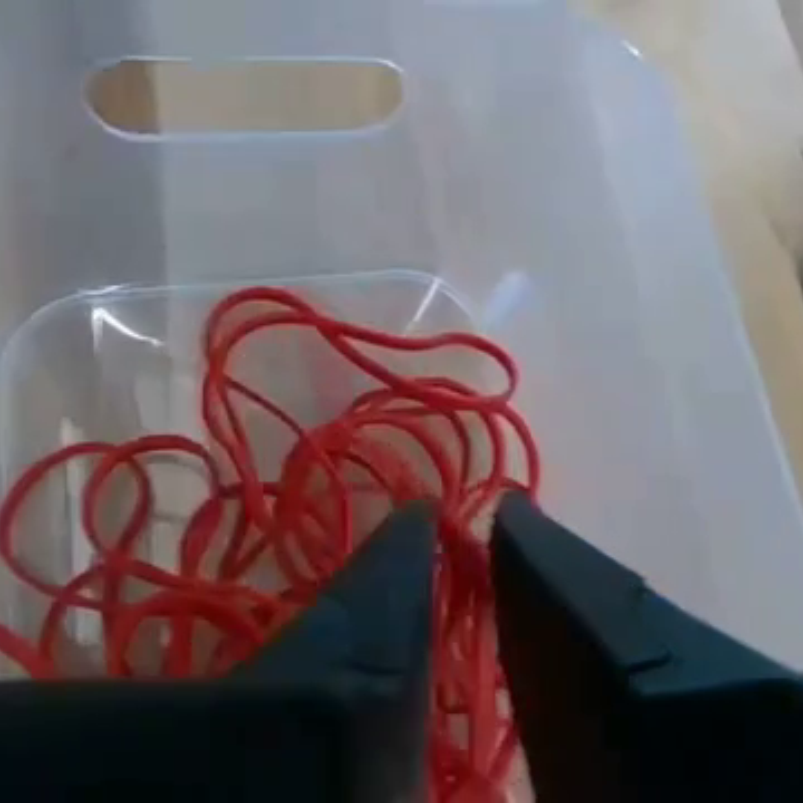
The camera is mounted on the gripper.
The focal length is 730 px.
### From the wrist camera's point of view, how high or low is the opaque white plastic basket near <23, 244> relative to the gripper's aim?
up by 3.0 cm

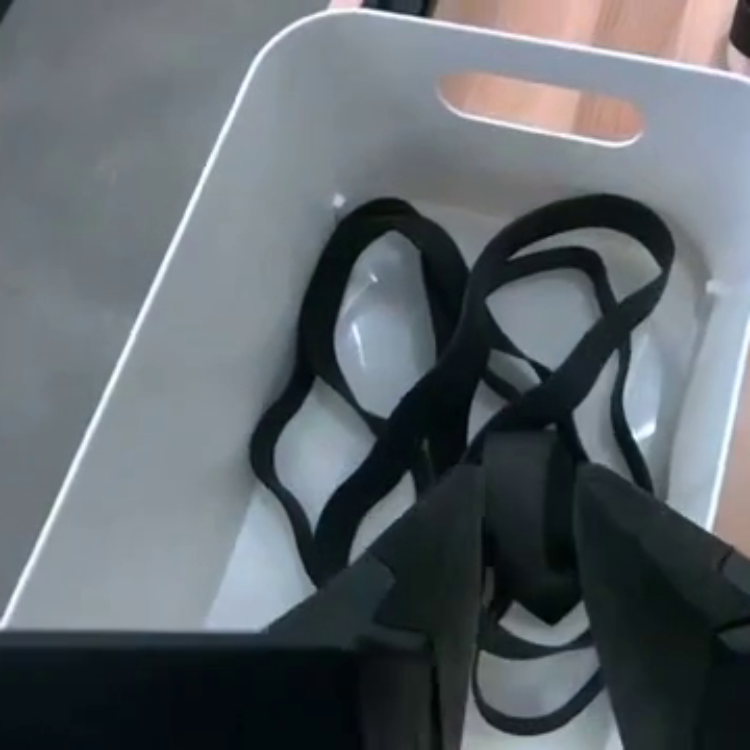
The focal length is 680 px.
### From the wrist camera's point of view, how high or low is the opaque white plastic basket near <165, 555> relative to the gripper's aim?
down by 5.2 cm

